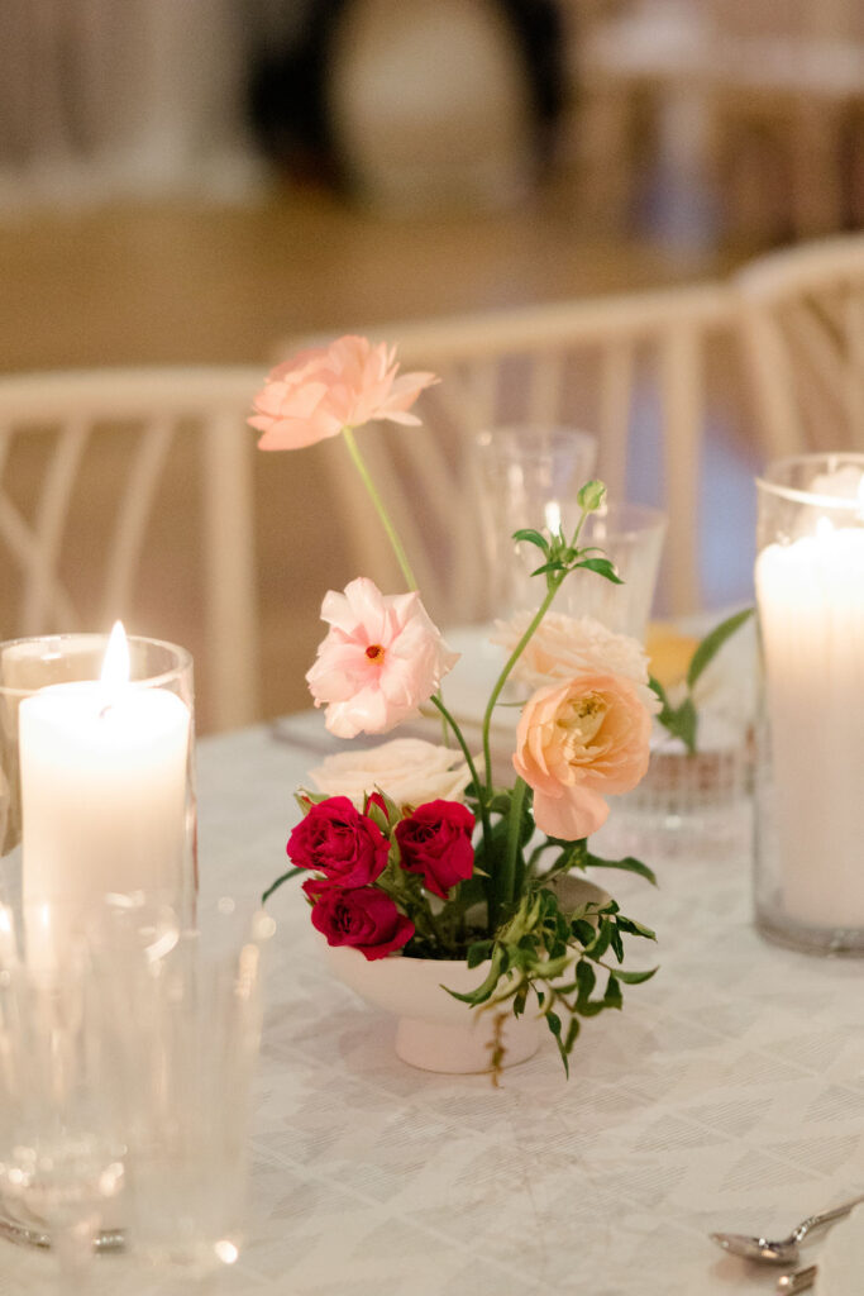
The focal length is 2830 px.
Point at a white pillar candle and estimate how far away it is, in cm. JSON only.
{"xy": [103, 791], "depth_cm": 117.5}
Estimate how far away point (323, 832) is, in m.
1.209
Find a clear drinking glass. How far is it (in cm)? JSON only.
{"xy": [187, 1077], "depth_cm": 104.6}
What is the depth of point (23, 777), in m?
1.197
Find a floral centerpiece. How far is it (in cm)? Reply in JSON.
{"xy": [447, 799], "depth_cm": 124.0}
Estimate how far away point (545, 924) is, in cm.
121.9
